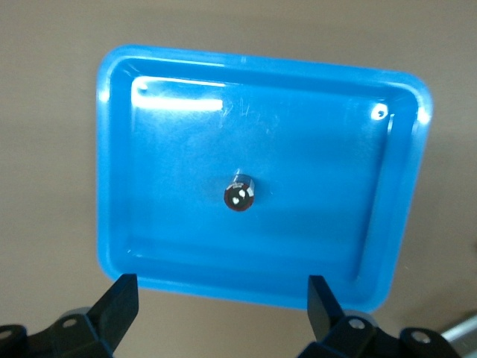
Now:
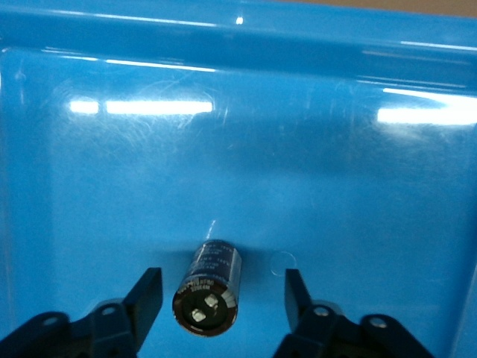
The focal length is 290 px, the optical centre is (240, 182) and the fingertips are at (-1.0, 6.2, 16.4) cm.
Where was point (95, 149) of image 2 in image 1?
[180, 125]
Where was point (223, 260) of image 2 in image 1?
[247, 179]
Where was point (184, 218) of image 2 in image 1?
[225, 163]
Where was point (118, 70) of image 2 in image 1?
[194, 86]
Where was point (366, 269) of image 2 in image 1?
[318, 184]
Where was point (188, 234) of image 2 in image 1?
[227, 171]
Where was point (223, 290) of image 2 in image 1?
[247, 187]
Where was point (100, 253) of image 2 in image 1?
[179, 181]
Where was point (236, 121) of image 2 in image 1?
[253, 112]
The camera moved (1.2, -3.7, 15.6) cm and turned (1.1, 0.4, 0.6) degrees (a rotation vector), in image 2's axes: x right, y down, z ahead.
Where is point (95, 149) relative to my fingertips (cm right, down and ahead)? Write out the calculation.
Same point in image 1: (180, 125)
Lens distortion: small
With the camera's turn undone = (180, 125) rotated by (-1.1, -0.4, -0.6) degrees = (178, 131)
Shift in x = 178 - 95 = 83 px
Pixels from centre = 178 - 240 = -62 px
Depth = (focal length × move right - pixels from centre × move ahead) / shift = (290 × 1.2 - (-62) × 15.6) / 83 = (348 - (-967.2)) / 83 = 1315.2 / 83 = 15.8 cm
Right of the camera = (x - centre x) × depth / focal length = (95 - 240) × 15.8 / 290 = -7.9 cm
Down from the camera = (y - centre y) × depth / focal length = (149 - 182) × 15.8 / 290 = -1.8 cm
Offset = (right, down, depth) - fingertips = (-7.9, -1.8, 15.8) - (-1.0, 6.2, 16.4) = (-6.9, -8.0, -0.6) cm
Would the fingertips close on that exact spot? no
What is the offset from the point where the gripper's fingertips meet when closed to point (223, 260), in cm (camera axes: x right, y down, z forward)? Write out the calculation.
Same point in image 1: (247, 179)
Lens distortion: small
With the camera's turn undone = (247, 179) rotated by (-1.1, -0.4, -0.6) degrees = (245, 185)
Shift in y = 185 - 260 = -75 px
Pixels from centre = 185 - 182 = 3 px
Depth = (focal length × move down - pixels from centre × move ahead) / shift = (290 × (-3.7) - 3 × 15.6) / (-75) = (-1073 - 46.8) / (-75) = -1119.8 / (-75) = 14.9 cm
Right of the camera = (x - centre x) × depth / focal length = (223 - 240) × 14.9 / 290 = -0.9 cm
Down from the camera = (y - centre y) × depth / focal length = (260 - 182) × 14.9 / 290 = 4.0 cm
Offset = (right, down, depth) - fingertips = (-0.9, 4.0, 14.9) - (-1.0, 6.2, 16.4) = (0.1, -2.2, -1.5) cm
Would the fingertips close on that exact spot? no
